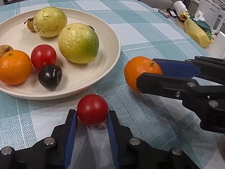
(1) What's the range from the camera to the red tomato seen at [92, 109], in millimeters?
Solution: 112 mm
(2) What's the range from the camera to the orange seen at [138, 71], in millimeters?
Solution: 127 mm
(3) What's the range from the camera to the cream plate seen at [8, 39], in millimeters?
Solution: 194 mm
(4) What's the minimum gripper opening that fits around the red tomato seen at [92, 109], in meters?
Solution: 0.027 m
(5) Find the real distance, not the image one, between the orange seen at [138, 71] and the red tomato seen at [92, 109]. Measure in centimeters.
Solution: 5.6 cm
